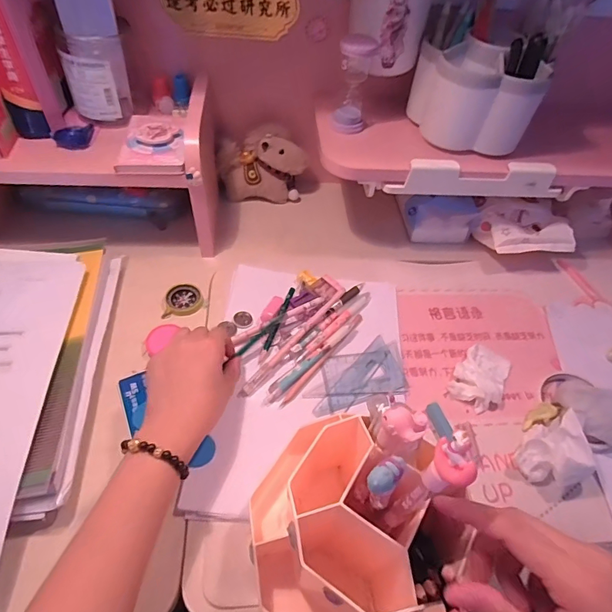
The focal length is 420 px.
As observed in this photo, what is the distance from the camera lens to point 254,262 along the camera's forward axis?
0.552m

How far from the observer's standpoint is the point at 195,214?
509 mm

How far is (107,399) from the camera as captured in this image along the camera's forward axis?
16.80 inches

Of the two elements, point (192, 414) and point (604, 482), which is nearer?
point (192, 414)

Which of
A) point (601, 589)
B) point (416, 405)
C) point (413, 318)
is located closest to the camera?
point (601, 589)

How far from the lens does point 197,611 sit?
32.6 cm

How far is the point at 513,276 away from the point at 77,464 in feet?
1.871

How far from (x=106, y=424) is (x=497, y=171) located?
51.5 centimetres

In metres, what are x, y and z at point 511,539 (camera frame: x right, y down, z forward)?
(0.110, 0.125, 0.222)

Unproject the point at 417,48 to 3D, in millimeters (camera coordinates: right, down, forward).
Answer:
(134, -308, 496)

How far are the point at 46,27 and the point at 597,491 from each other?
0.752 meters

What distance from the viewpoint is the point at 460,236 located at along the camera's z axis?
0.613 metres

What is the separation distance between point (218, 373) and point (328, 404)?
0.418ft

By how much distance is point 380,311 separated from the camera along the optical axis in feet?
1.718

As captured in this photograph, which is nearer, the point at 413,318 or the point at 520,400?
the point at 520,400

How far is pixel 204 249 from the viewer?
1.814 ft

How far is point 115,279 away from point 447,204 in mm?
454

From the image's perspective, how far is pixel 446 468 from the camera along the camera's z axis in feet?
0.759

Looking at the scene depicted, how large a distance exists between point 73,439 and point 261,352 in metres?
0.196

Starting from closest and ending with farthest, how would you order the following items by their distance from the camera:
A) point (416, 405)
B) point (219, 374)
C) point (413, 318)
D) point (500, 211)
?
point (219, 374) → point (416, 405) → point (413, 318) → point (500, 211)

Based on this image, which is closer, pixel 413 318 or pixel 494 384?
pixel 494 384

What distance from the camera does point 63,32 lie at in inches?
17.88

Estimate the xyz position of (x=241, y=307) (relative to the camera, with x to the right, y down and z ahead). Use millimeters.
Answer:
(-80, 2, 512)
